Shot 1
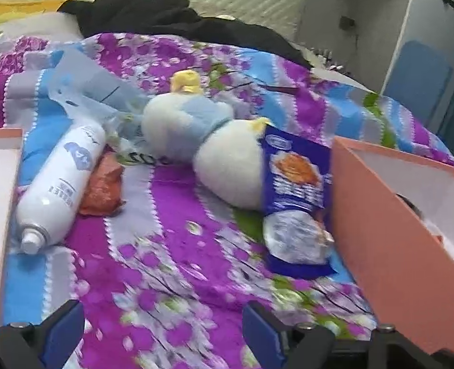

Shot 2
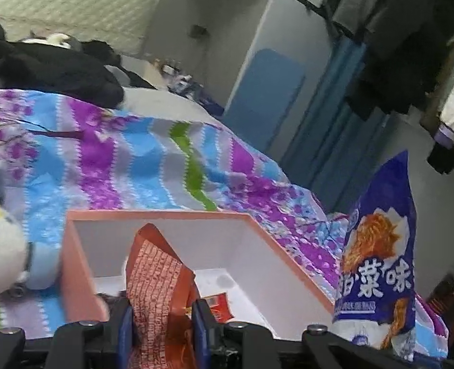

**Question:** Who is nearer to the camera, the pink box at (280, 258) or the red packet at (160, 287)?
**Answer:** red packet

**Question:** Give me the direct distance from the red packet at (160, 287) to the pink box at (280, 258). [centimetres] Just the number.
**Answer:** 42.5

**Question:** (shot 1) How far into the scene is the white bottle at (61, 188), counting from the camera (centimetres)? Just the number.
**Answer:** 33.2

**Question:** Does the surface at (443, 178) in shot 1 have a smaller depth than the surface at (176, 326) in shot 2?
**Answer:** No.

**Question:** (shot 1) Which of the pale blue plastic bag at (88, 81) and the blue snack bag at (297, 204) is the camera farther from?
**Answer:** pale blue plastic bag

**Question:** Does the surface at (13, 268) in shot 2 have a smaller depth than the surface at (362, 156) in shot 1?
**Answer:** Yes.

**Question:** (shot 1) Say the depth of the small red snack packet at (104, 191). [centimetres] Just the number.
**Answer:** 39.4

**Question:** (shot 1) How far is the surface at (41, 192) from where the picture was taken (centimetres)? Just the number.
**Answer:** 31.6

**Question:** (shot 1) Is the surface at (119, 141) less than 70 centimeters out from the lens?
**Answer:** Yes.

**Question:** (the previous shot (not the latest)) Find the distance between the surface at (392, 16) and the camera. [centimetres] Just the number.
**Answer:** 182.5

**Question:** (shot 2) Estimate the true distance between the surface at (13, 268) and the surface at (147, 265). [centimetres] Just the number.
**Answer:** 31.0

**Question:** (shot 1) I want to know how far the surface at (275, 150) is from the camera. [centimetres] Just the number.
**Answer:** 44.0

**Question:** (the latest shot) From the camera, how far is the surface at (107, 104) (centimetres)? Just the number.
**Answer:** 90.2

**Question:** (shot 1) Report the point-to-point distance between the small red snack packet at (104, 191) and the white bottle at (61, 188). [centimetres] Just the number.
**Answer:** 6.7

